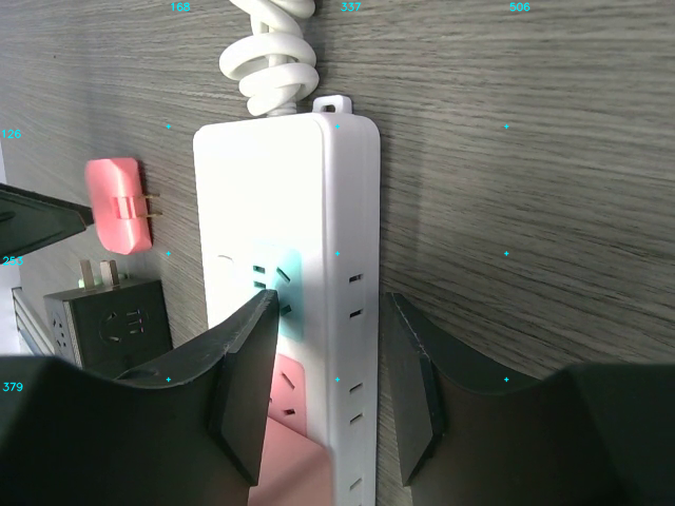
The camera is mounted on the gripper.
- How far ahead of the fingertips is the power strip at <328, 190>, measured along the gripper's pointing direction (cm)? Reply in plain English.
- The power strip at <328, 190> is 1.3 cm ahead.
